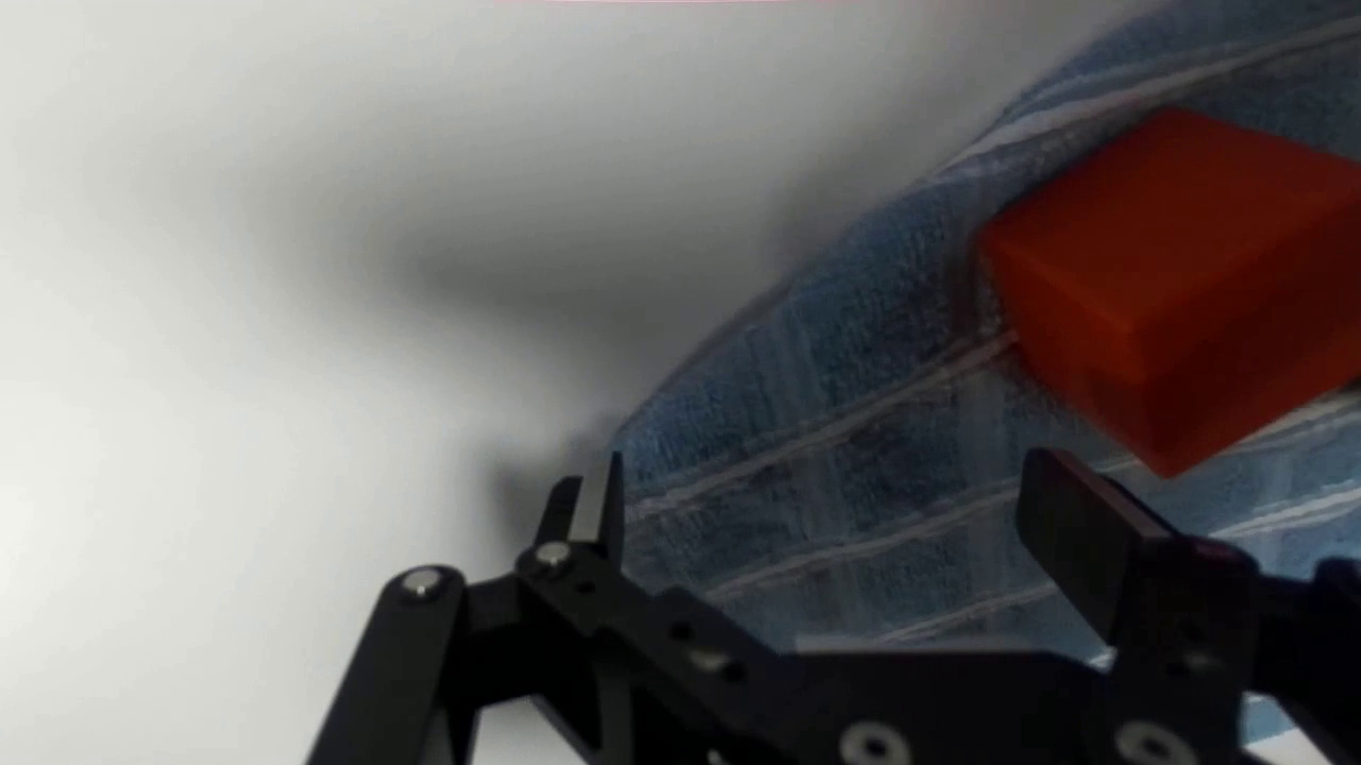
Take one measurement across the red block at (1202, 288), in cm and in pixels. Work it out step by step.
Real size ≈ 6.8 cm
Opposite edges: (1121, 134), (1273, 421)
Size in pixels = √((1273 − 1121)² + (421 − 134)²) = 325 px
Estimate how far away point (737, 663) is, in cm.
8.6
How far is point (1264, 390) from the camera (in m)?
0.145
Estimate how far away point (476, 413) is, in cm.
18.4
